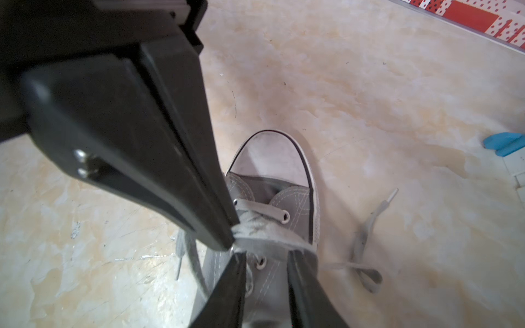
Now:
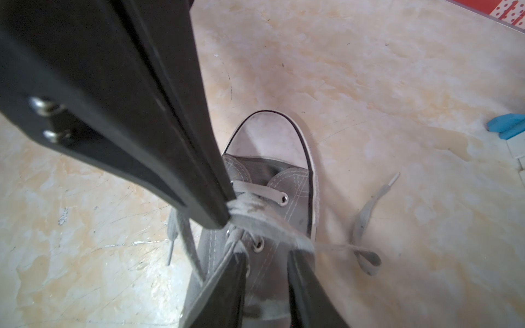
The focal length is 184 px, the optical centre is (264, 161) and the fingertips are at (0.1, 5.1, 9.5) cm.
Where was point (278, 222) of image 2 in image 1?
[280, 239]
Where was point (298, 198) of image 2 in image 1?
[299, 216]
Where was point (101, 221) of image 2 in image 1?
[111, 235]
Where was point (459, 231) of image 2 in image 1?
[458, 248]
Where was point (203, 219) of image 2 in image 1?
[210, 242]
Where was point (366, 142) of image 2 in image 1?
[365, 159]
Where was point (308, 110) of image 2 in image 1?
[309, 128]
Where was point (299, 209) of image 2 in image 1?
[300, 226]
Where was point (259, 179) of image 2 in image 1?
[262, 197]
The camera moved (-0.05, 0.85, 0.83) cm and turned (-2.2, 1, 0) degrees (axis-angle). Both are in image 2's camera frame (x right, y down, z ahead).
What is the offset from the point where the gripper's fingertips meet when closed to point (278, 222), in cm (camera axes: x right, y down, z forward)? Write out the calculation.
In image 1: (280, 239)
Lens distortion: small, but non-square pixels can throw off triangulation
Estimated depth ≈ 8.7 cm
Right of the camera ≈ 0.7 cm
Down from the camera ≈ 2.7 cm
Offset = (right, down, depth) - fingertips = (0.7, 2.7, 8.7) - (0.1, 5.1, 9.5) = (0.6, -2.4, -0.8) cm
Would the fingertips close on that exact spot? no
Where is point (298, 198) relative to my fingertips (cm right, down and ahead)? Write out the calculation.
In image 1: (299, 216)
Lens distortion: small, but non-square pixels can throw off triangulation
Estimated depth ≈ 13.3 cm
Right of the camera ≈ 2.5 cm
Down from the camera ≈ 2.5 cm
Offset = (right, down, depth) - fingertips = (2.5, 2.5, 13.3) - (0.1, 5.1, 9.5) = (2.4, -2.6, 3.8) cm
Would the fingertips close on that exact spot? no
